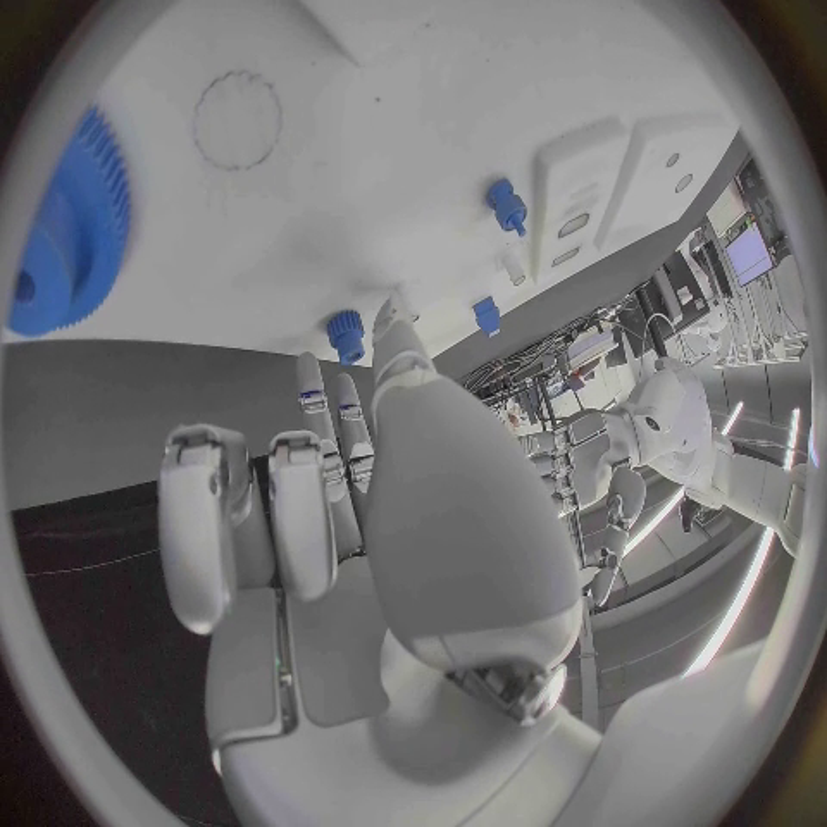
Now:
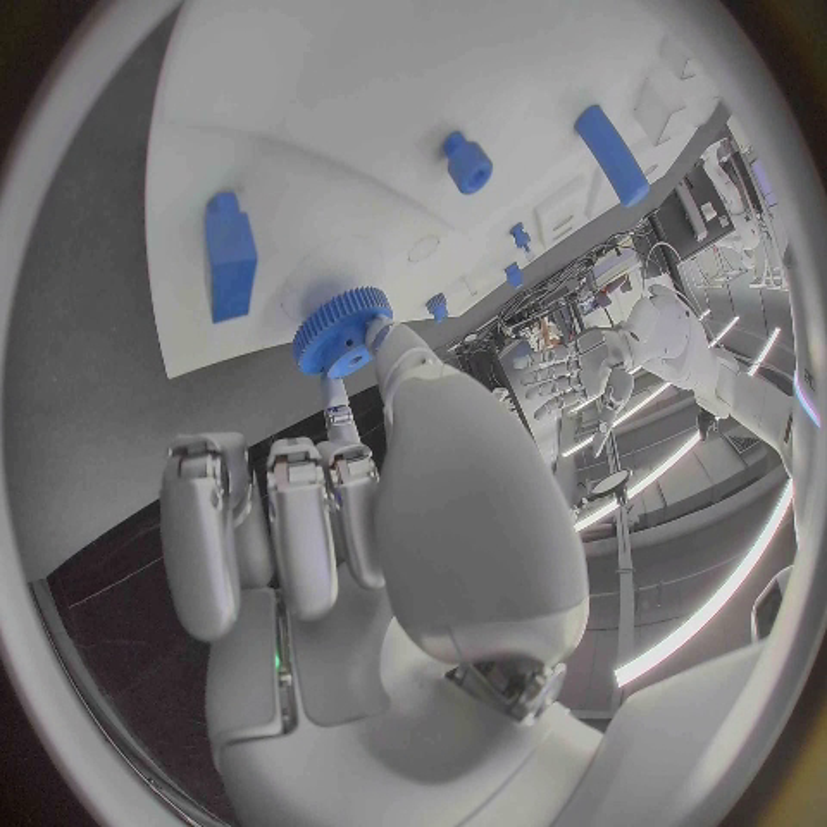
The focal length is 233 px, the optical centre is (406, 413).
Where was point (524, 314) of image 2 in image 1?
[492, 389]
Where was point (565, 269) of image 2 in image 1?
[543, 343]
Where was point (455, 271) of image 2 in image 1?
[376, 262]
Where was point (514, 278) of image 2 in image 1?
[488, 322]
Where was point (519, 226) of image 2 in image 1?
[509, 188]
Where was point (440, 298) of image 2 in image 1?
[351, 321]
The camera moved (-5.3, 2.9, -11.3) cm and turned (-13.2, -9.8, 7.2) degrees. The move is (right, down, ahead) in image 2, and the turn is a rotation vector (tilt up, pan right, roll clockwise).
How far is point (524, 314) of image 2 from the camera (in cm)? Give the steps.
Same point in image 1: (492, 389)
Lens distortion: too large to triangulate
Depth ≈ 66.3 cm
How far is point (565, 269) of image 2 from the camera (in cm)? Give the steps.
Same point in image 1: (543, 343)
Lens distortion: too large to triangulate
Depth ≈ 48.4 cm
